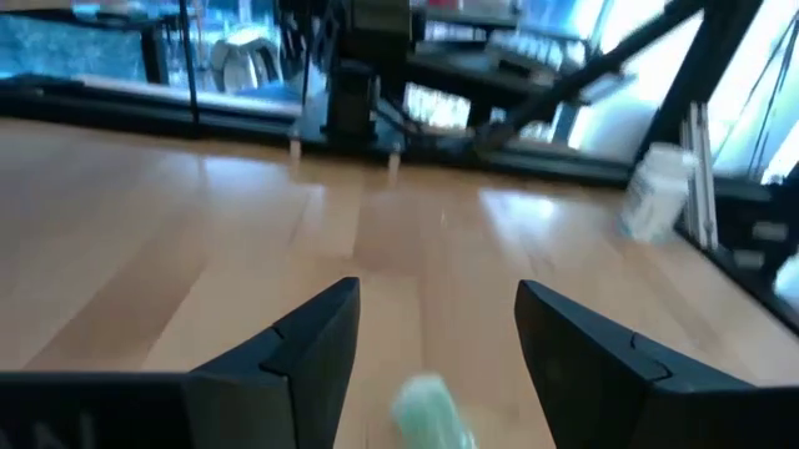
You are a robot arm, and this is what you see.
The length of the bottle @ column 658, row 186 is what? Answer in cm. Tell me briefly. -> The longest visible dimension of the bottle @ column 658, row 186 is 9.1 centimetres.
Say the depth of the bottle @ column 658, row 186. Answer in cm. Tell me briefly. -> The depth of the bottle @ column 658, row 186 is 35.6 centimetres.
